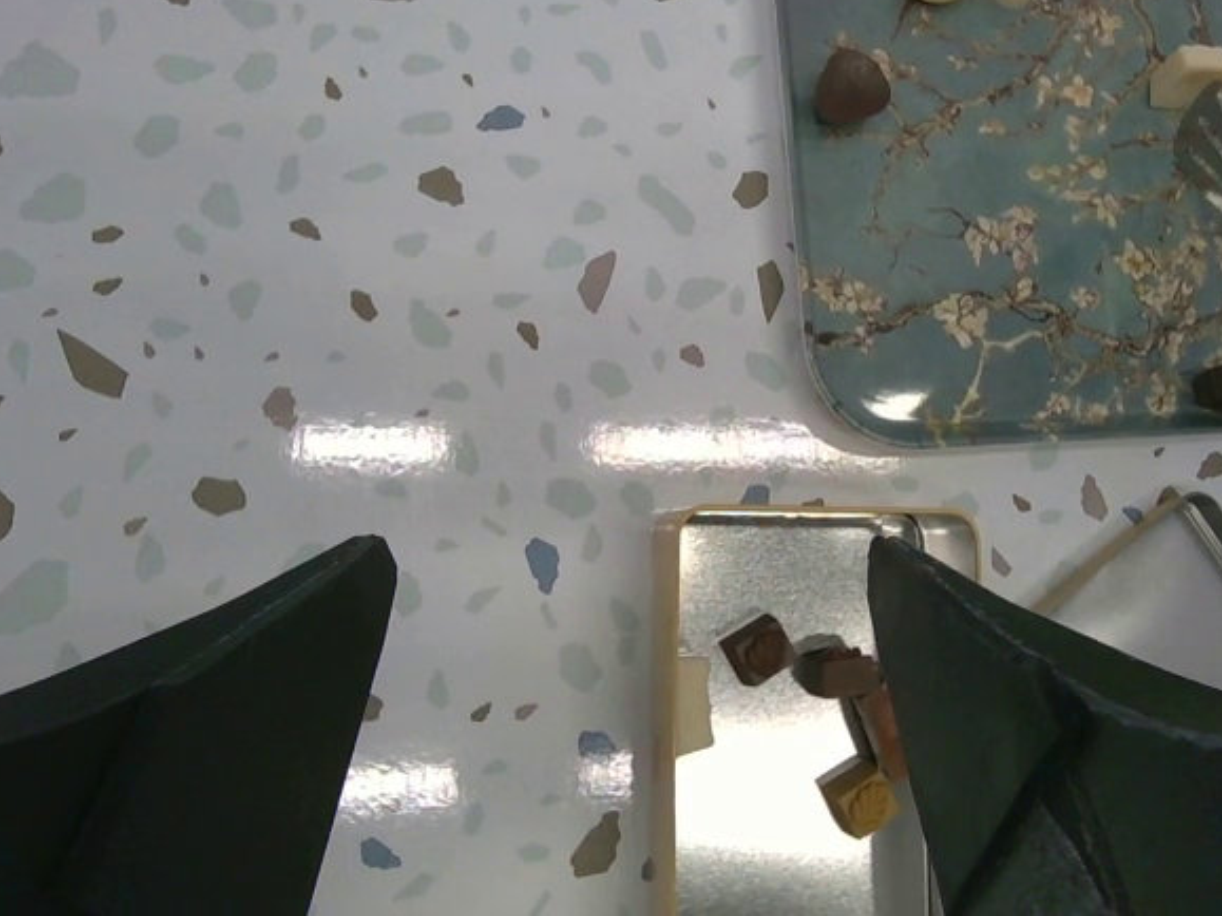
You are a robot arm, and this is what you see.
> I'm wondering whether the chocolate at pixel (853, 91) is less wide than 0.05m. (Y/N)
Y
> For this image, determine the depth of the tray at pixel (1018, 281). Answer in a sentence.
The photo places the tray at pixel (1018, 281) at a depth of 0.366m.
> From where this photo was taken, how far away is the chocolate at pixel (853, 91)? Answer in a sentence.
The z-distance from the camera to the chocolate at pixel (853, 91) is 0.342m.
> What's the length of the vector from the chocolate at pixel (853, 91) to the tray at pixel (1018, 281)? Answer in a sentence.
Taking depth into account, the chocolate at pixel (853, 91) and the tray at pixel (1018, 281) are 0.112m apart.
